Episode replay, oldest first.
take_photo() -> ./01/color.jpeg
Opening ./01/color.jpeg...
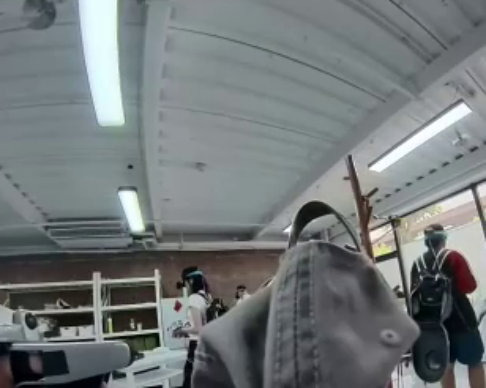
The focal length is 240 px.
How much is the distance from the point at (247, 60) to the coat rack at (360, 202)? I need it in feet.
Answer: 5.0
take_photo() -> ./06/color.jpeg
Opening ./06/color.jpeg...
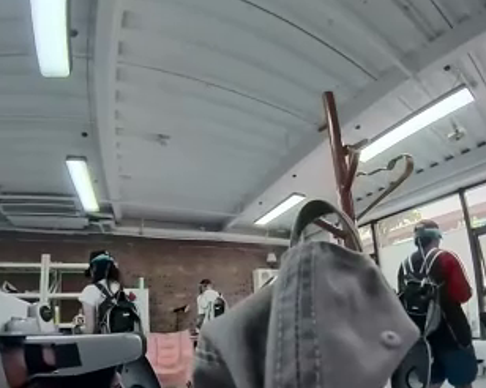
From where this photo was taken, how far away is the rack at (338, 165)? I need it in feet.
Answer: 1.9
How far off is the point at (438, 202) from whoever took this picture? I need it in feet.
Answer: 10.0
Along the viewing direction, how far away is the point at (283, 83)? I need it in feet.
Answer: 6.8
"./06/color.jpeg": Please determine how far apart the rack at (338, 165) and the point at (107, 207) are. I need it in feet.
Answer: 14.0
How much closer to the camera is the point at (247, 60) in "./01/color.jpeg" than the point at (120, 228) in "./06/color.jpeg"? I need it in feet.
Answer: 7.4
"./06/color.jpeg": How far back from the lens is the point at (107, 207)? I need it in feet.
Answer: 13.1
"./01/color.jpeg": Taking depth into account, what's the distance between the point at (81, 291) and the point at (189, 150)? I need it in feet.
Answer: 11.4
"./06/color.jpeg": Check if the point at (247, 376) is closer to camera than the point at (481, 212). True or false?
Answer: true
